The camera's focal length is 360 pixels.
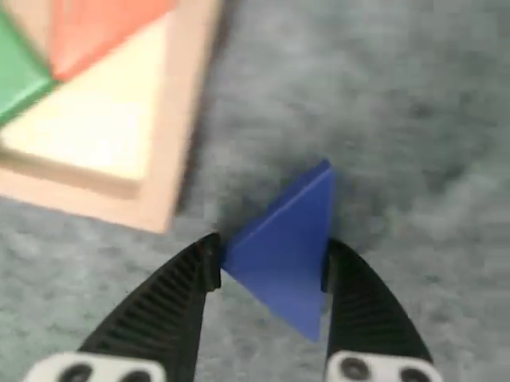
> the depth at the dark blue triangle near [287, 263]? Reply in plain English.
114 mm.
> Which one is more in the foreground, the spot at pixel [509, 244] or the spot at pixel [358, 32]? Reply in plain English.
Closer: the spot at pixel [358, 32]
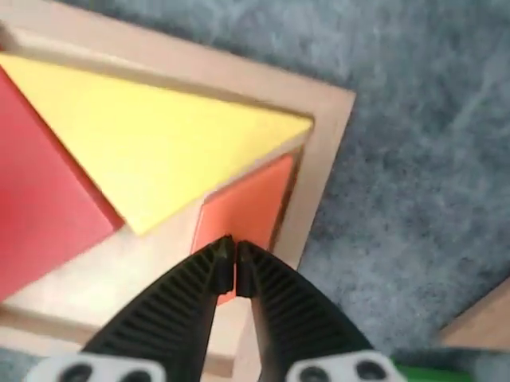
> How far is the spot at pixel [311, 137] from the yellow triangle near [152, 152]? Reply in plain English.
Around 50 mm.
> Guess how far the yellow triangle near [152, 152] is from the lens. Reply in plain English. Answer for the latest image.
I'd say 114 mm.
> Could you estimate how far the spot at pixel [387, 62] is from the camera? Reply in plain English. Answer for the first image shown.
95 mm from the camera.
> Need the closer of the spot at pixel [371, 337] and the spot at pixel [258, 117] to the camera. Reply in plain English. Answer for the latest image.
The spot at pixel [258, 117] is the nearer one.
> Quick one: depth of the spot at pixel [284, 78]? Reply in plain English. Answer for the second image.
107 mm, roughly.
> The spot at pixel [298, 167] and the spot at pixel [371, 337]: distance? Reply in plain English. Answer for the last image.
Somewhere around 78 mm.
